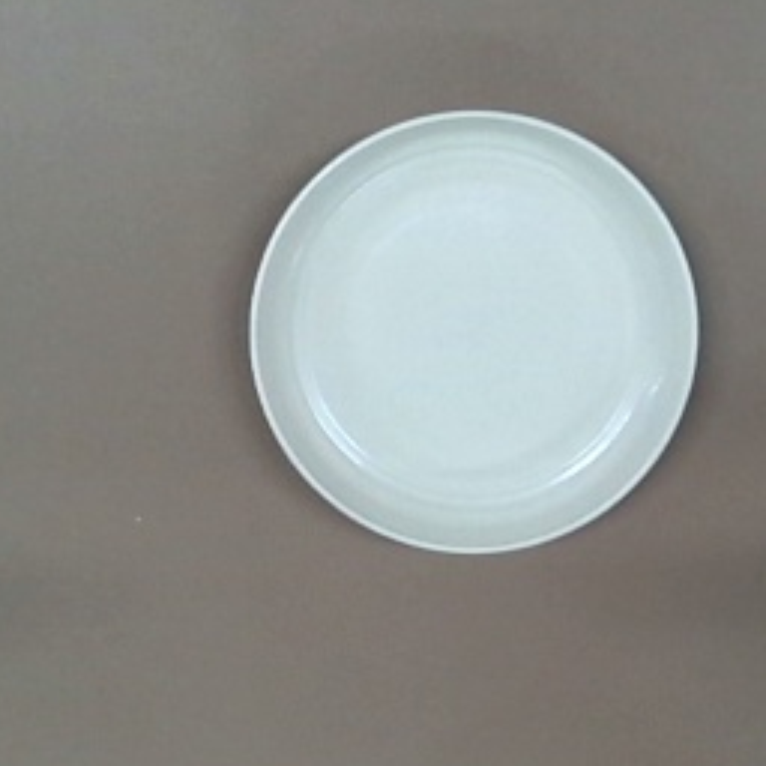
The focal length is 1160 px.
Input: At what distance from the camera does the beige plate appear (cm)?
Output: 53.2
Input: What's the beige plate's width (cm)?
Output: 20.0
